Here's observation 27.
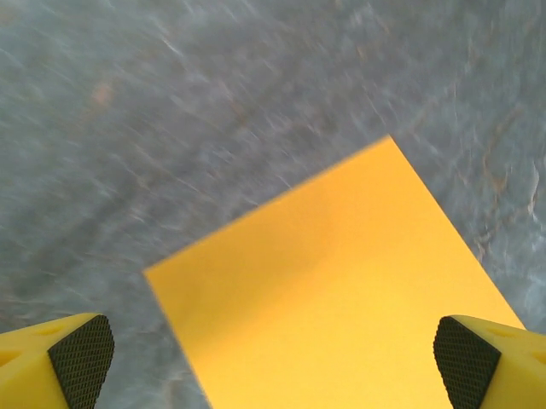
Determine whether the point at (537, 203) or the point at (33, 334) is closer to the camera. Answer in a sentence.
The point at (33, 334) is nearer the lens.
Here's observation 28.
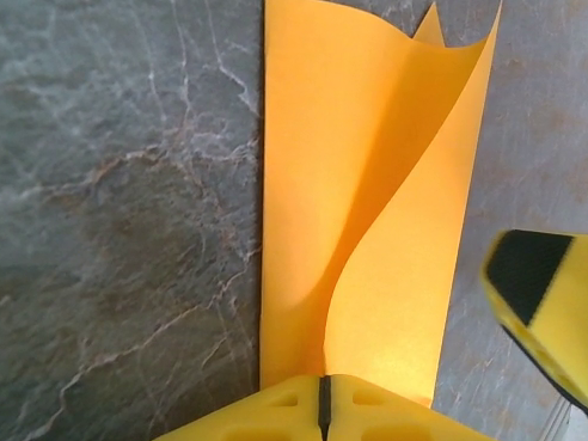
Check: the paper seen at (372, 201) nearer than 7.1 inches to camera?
yep
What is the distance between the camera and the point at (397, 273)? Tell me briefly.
Looks like 4.6 inches.
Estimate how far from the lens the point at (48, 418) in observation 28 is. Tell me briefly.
Somewhere near 2.4 inches.
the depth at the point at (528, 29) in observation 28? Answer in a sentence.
The camera is 7.5 inches from the point at (528, 29) in observation 28.
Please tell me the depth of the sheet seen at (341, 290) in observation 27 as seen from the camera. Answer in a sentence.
The depth is 8.3 inches.
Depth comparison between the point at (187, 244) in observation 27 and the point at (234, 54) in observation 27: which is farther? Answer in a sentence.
It's the point at (234, 54) in observation 27.
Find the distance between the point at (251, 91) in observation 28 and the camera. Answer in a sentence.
It's about 3.1 inches away.
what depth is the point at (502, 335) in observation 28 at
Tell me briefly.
9.6 inches.
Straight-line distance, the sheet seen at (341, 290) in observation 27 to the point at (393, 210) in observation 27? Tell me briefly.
Close to 2.6 inches.
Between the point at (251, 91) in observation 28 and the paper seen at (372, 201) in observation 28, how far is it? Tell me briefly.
About 1.6 inches apart.
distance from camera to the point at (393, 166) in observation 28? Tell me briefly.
Looks like 4.4 inches.
